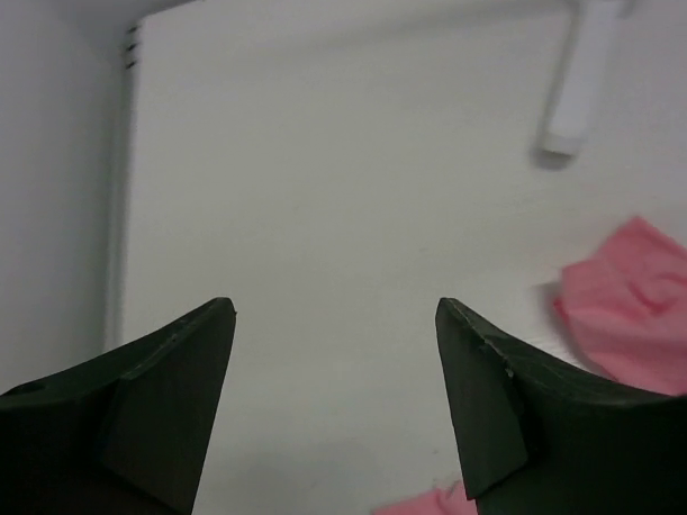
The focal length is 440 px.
further back: pixel (573, 104) or pixel (56, 61) - Pixel (56, 61).
estimated 3D distance, pixel (629, 83) to pixel (218, 45) - 418 mm.
real distance pixel (228, 296) to pixel (573, 104) - 330 mm.
distance between pixel (56, 61) and pixel (480, 209) - 549 mm.
